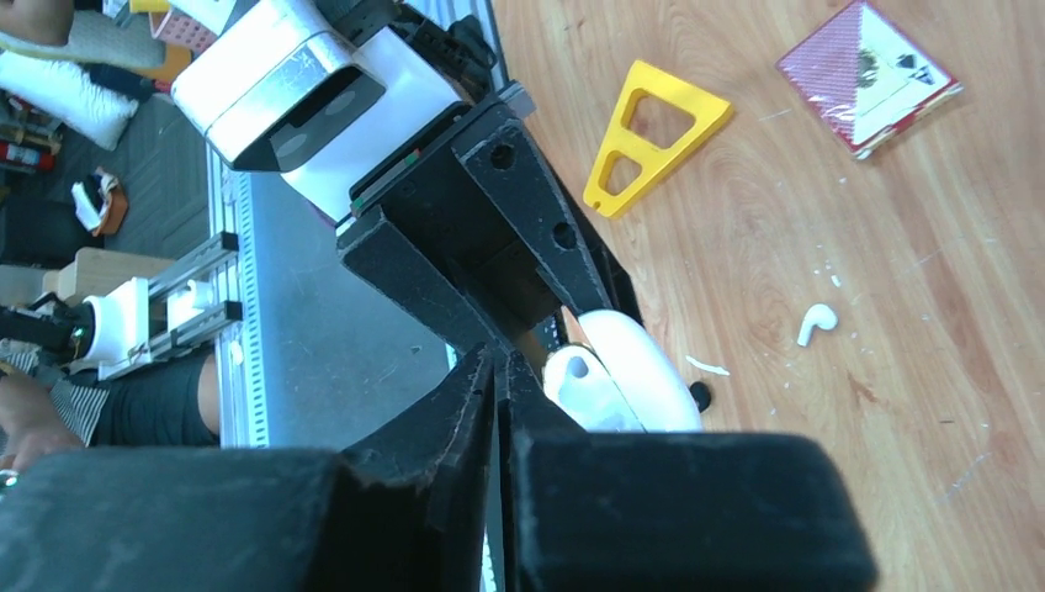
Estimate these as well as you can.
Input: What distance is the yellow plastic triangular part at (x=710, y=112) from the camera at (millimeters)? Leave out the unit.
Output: 406
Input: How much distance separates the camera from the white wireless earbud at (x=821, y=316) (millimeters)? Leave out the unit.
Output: 357
